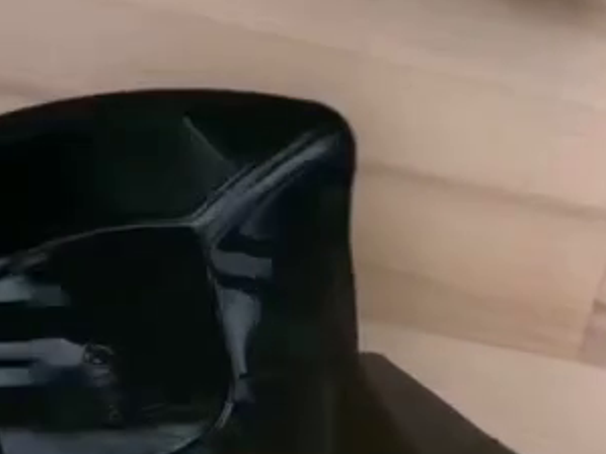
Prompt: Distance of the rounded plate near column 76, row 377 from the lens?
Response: 11.0 centimeters

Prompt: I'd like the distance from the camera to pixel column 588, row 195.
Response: 12.5 centimeters

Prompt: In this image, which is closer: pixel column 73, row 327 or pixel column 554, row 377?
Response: pixel column 73, row 327

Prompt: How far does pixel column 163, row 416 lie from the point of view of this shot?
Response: 11.1 centimeters

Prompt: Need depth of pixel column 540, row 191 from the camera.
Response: 12.4 centimeters

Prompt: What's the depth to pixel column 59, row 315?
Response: 11.0 centimeters

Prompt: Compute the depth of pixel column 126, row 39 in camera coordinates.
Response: 11.9 centimeters

